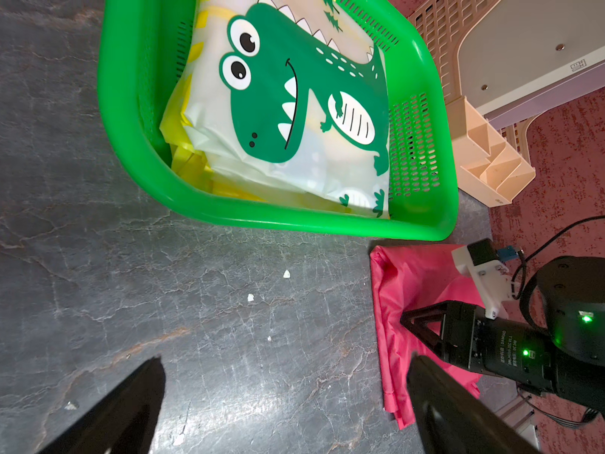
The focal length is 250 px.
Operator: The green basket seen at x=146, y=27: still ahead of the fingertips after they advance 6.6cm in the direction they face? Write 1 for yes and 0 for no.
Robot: 1
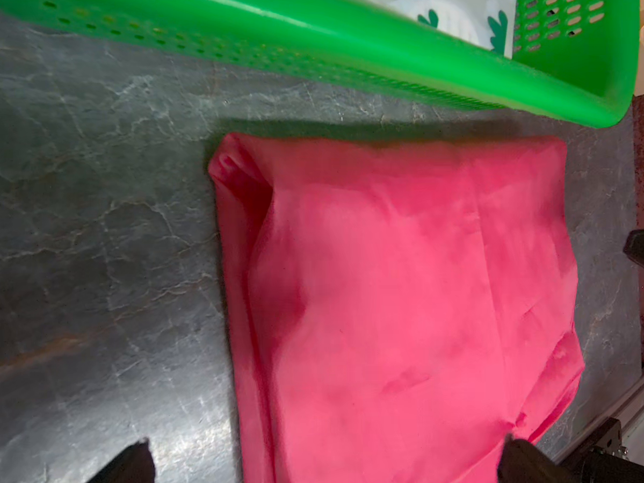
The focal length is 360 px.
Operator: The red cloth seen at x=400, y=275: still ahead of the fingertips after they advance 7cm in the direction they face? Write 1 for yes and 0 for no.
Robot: 1
